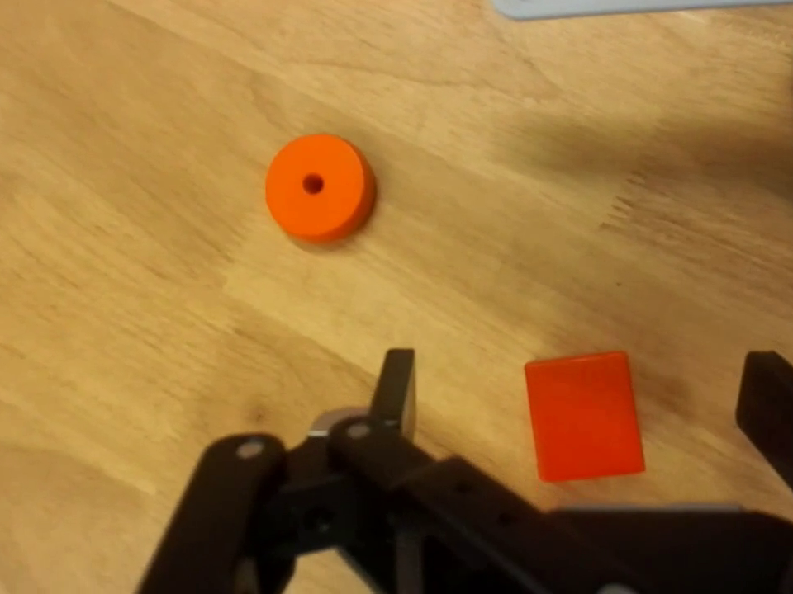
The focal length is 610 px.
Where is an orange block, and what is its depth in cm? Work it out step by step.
Position in the image: (579, 386)
Endpoints: (576, 357), (592, 477)
Size in the image = √((592 - 576)² + (477 - 357)²) = 121 px
Physical size ≈ 3.2 cm
Distance = focal length × physical size / size in the image = 610 × 3.2 / 121 = 16.1 cm
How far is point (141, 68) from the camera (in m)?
0.227
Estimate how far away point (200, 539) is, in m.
0.086
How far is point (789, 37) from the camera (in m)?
0.193
